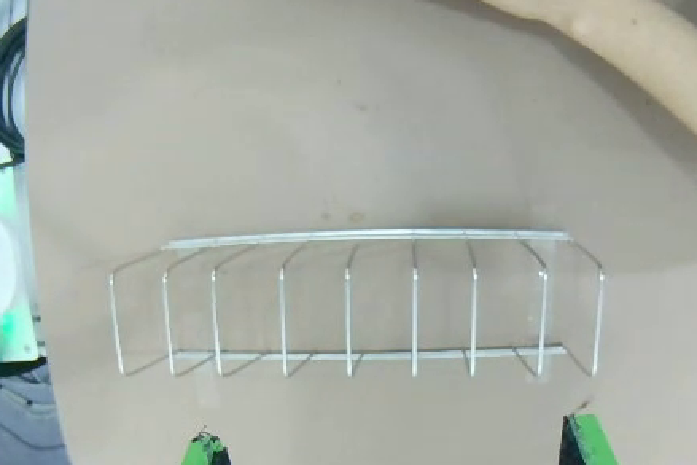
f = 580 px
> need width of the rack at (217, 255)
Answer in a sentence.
That'd be about 0.107 m.
